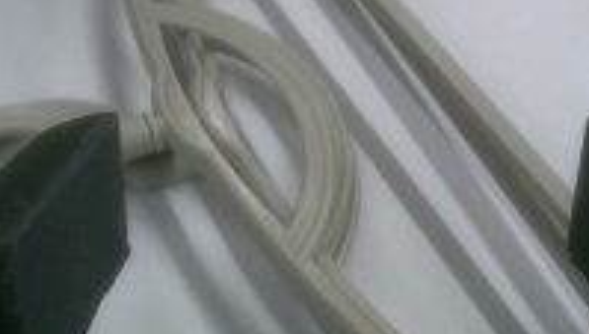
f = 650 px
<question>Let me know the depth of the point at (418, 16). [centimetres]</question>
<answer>32.1 cm.</answer>
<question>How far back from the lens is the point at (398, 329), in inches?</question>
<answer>8.6 in.</answer>
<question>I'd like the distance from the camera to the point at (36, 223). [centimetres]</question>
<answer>7.1 cm.</answer>
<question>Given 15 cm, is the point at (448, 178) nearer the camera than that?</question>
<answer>No.</answer>
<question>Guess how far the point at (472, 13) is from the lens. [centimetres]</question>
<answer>33.3 cm.</answer>
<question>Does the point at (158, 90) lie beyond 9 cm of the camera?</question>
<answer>Yes.</answer>
